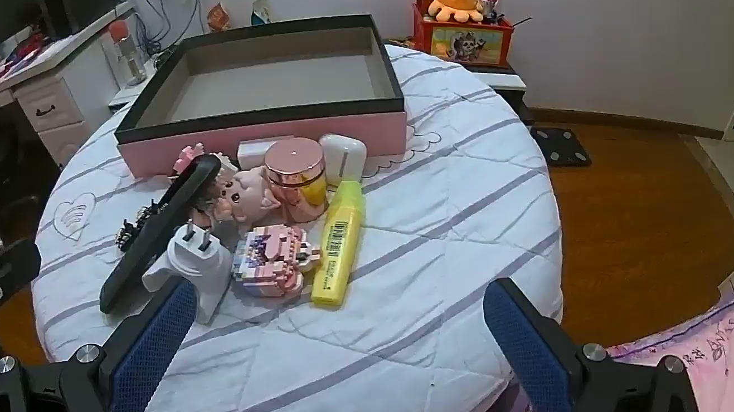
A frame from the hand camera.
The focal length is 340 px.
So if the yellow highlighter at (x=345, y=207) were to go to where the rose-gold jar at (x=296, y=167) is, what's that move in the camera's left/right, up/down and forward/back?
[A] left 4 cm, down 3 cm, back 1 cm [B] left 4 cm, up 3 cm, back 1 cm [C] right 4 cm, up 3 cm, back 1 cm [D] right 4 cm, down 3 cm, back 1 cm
[B]
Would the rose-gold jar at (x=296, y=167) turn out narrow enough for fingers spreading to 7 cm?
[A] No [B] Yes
[B]
